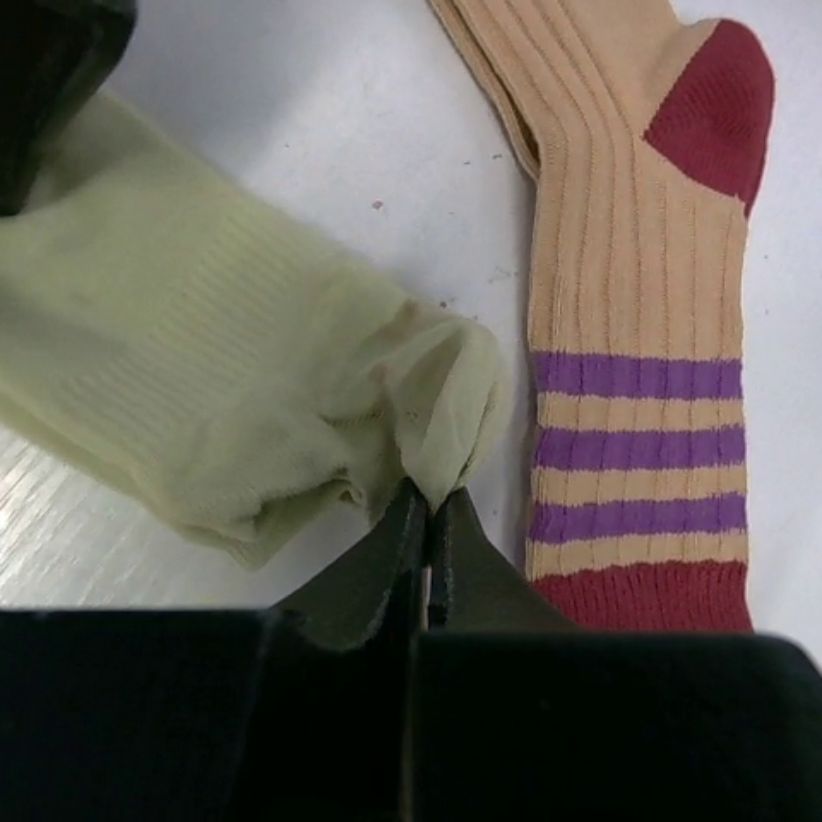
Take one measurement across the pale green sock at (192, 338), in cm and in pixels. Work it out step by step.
Actual span ≈ 7.4 cm
Endpoints: (104, 480), (272, 209)
Span in pixels = sqrt((272 - 104)^2 + (480 - 209)^2) = 319 px
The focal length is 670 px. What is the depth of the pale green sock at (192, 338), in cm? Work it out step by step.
Depth = focal length * actual span / span in pixels = 670 * 7.4 / 319 = 15.5 cm
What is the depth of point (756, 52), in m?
0.201
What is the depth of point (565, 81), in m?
0.184
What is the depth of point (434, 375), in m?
0.152
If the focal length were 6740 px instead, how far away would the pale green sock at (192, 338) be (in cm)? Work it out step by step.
Depth = focal length * actual span / span in pixels = 6740 * 7.4 / 319 = 156.4 cm
